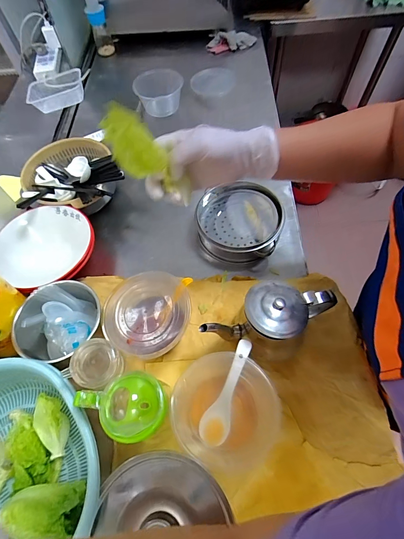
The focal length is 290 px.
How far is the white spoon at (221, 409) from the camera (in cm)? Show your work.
Edge pixels: (241, 339), (213, 447)
Physical span across the line of sight ≈ 16.6 cm
Apparent span = √((241 - 213)² + (447 - 339)²) = 112 px
Depth = focal length × physical span / apparent span = 290 × 16.6 / 112 = 43.0 cm
